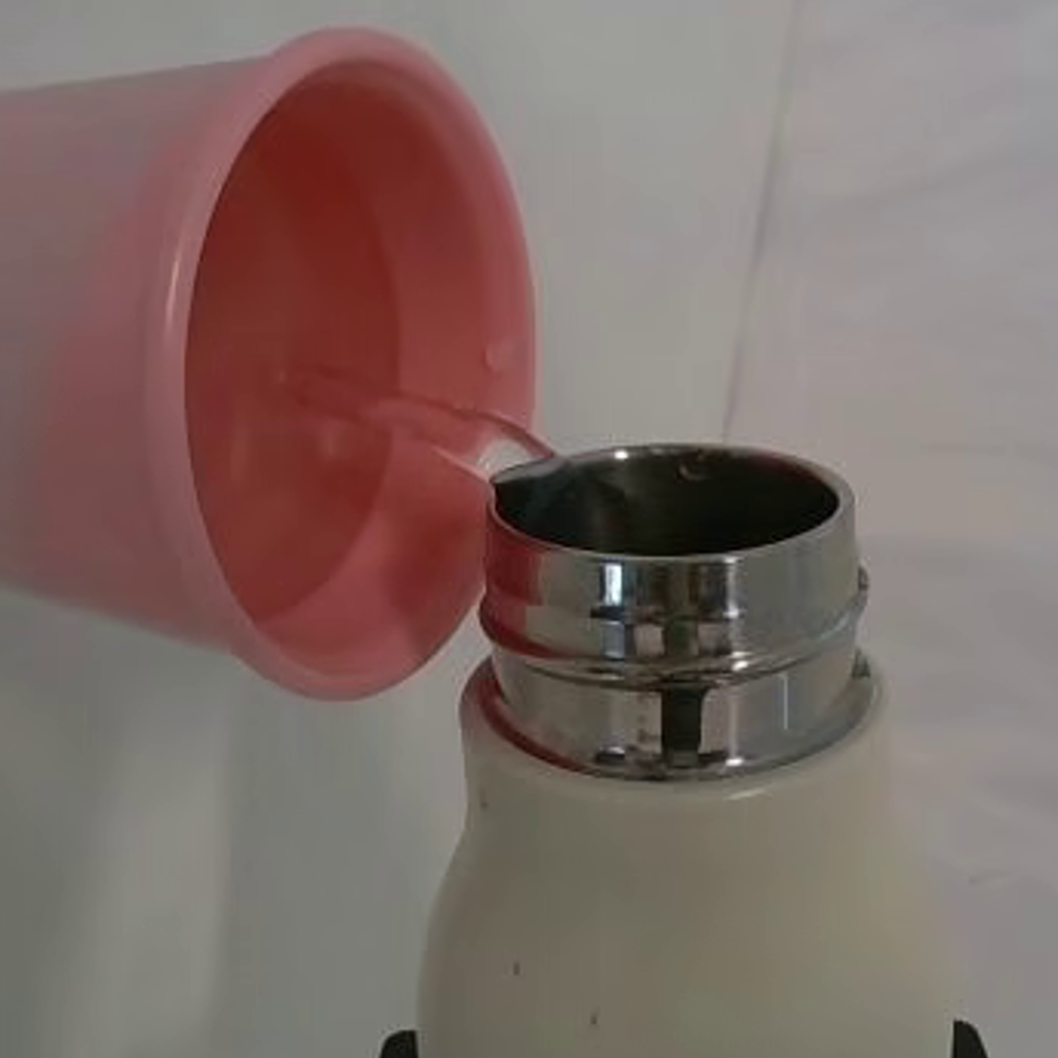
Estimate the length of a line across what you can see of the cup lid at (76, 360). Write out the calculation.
Actual span ≈ 5.4 cm
Edge pixels: (9, 580), (166, 72)
Span in pixels = √((166 - 9)² + (580 - 72)²) = 532 px
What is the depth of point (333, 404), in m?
0.168
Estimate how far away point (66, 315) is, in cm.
10.7
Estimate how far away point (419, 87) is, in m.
0.133
